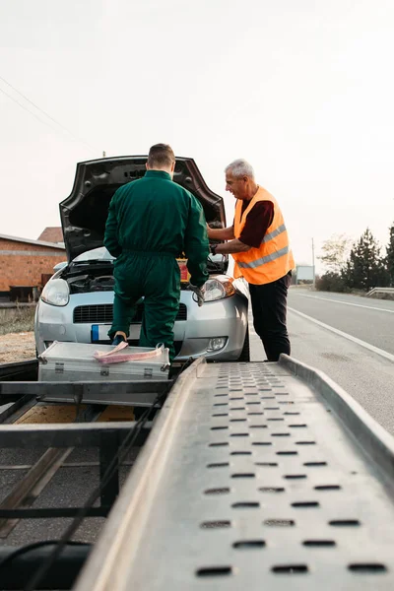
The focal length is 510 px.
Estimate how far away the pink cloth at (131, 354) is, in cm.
289.5
